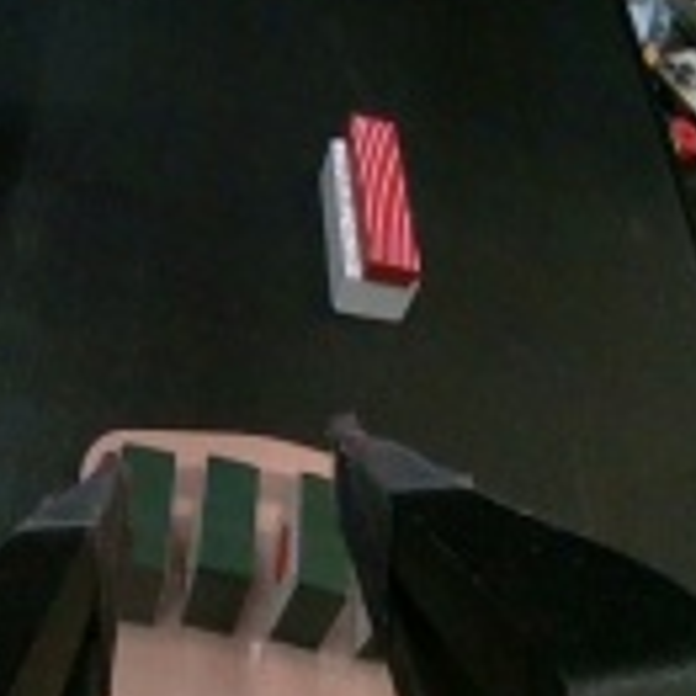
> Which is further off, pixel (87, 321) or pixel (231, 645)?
Pixel (87, 321)
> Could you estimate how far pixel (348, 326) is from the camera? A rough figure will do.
42cm
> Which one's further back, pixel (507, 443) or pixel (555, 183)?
Pixel (555, 183)
